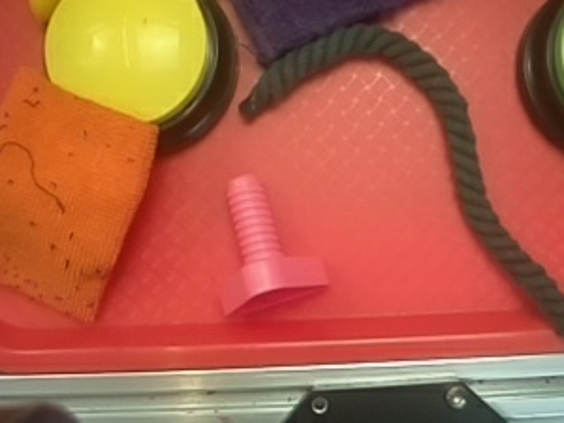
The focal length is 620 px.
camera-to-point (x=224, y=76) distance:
28.0 cm
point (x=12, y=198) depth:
26.2 cm
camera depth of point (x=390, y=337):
27.1 cm
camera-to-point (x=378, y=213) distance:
28.5 cm
